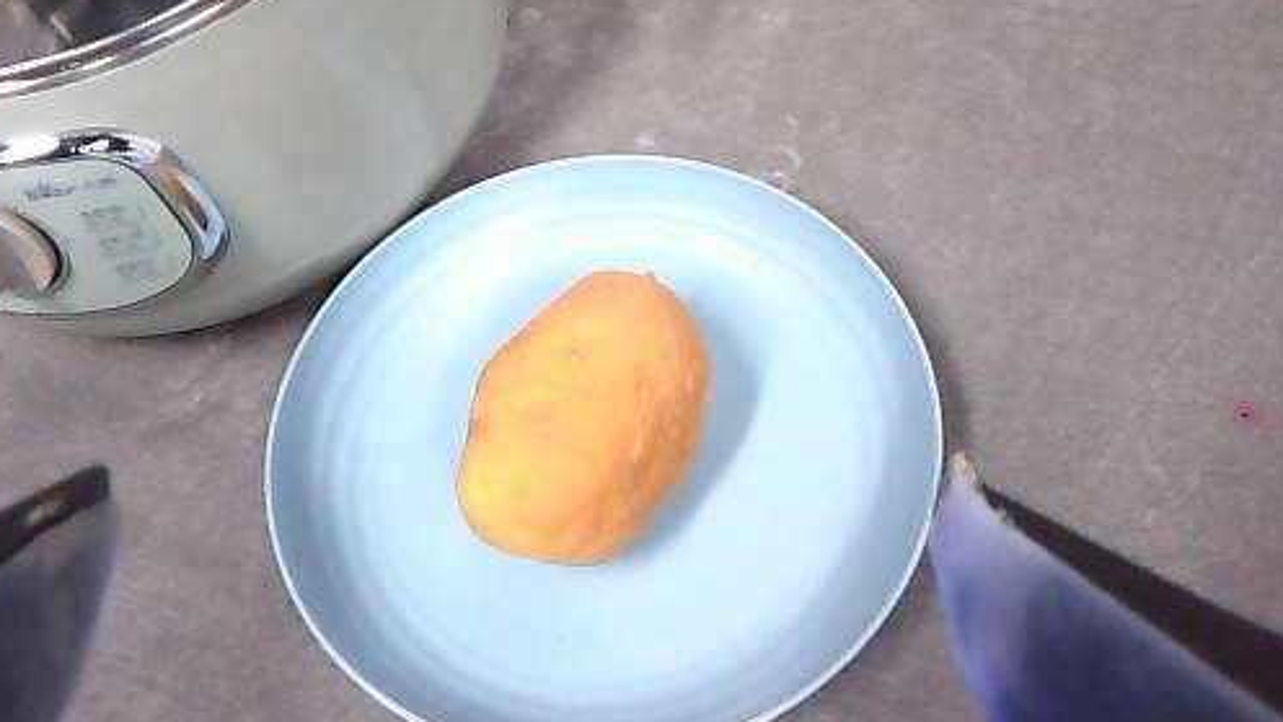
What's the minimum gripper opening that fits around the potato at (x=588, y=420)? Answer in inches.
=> ~2.5 inches.
